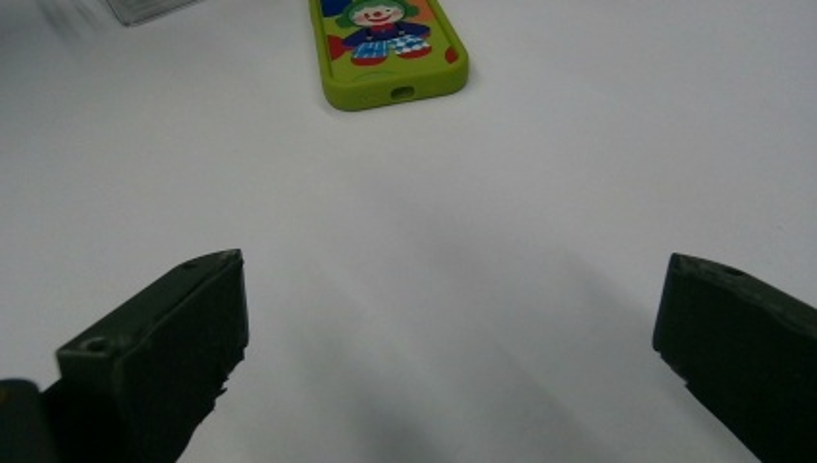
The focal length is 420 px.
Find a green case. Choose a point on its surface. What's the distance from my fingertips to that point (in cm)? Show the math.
Where the fingertips would meet: at (441, 256), depth ≈ 11.2 cm
Green case: at (392, 54), depth ≈ 21.7 cm
Forward = object depth - fingertip depth = 21.7 - 11.2 = 10.5 cm
Right of the fingertips ≈ -1.7 cm
Down from the fingertips ≈ -9.8 cm
Distance = √(forward² + right² + down²) = √(10.5² + (-1.7)² + (-9.8)²) = 14.5 cm
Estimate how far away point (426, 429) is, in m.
0.12
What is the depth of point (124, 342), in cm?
5.6
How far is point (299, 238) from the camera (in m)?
0.16
